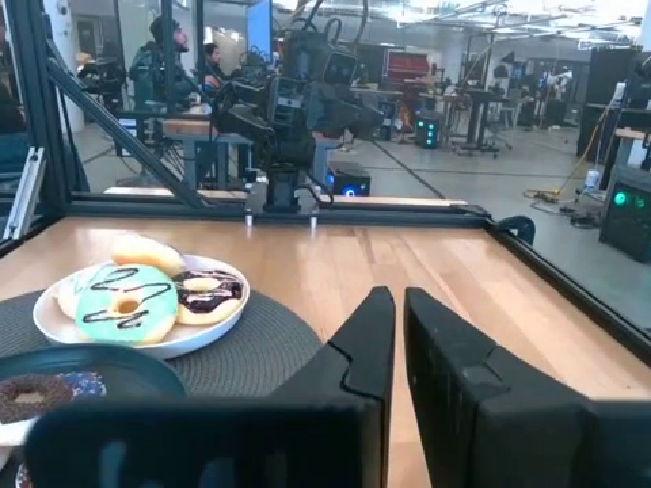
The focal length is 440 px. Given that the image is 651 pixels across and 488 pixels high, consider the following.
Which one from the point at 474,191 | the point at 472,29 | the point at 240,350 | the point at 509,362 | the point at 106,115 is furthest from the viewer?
the point at 472,29

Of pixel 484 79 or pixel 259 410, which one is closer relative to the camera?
pixel 259 410

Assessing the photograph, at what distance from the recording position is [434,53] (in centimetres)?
457.1

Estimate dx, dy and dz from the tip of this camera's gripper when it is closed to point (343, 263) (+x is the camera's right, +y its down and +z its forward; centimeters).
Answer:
(0.9, 0.9, 50.7)

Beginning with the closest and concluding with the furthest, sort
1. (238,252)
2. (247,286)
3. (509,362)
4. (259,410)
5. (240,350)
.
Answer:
(259,410) → (509,362) → (240,350) → (247,286) → (238,252)

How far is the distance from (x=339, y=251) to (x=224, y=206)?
0.23 meters

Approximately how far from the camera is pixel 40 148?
0.67 m

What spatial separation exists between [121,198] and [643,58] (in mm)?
4574

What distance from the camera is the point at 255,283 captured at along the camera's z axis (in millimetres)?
544

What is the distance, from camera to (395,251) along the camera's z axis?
0.66 m

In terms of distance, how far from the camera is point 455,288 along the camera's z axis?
0.56m

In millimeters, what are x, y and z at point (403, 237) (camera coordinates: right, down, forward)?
(129, -10, 723)

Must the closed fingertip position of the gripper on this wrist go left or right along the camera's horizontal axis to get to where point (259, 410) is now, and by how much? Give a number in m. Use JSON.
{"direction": "left", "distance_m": 0.022}

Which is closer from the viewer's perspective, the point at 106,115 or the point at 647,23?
the point at 106,115

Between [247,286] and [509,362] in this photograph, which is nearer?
[509,362]

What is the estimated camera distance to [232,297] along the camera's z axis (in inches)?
17.70

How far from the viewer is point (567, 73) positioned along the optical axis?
444.9 centimetres

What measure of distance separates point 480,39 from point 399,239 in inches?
180.90

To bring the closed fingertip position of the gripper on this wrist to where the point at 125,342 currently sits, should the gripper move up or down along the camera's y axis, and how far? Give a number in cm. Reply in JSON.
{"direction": "down", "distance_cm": 6.3}

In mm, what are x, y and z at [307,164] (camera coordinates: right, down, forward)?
(-29, -128, 713)

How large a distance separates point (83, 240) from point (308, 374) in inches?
26.31

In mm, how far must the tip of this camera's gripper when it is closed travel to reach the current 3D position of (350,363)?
42

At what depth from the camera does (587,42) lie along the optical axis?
4.32 metres

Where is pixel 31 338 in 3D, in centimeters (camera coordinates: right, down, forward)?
(-26.8, 8.6, 41.5)

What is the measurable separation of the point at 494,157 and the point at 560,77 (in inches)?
40.90

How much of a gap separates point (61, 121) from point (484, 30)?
15.632 ft

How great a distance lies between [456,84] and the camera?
4654 mm
